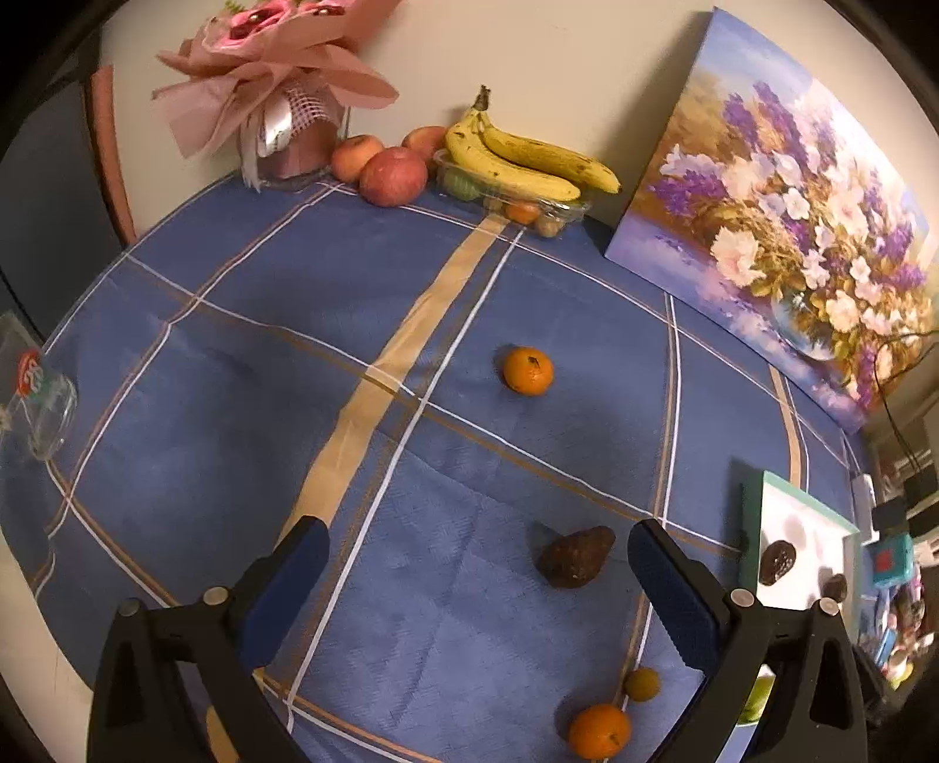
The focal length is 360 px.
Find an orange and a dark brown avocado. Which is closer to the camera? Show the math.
Orange: at (529, 370), depth ≈ 24.7 cm
Dark brown avocado: at (576, 564), depth ≈ 18.5 cm
Compare the depths: 18.5 < 24.7
Closer: dark brown avocado
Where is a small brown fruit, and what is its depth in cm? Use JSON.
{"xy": [641, 684], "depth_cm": 16.0}
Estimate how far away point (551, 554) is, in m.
0.191
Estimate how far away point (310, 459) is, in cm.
20.5
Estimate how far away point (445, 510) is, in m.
0.211
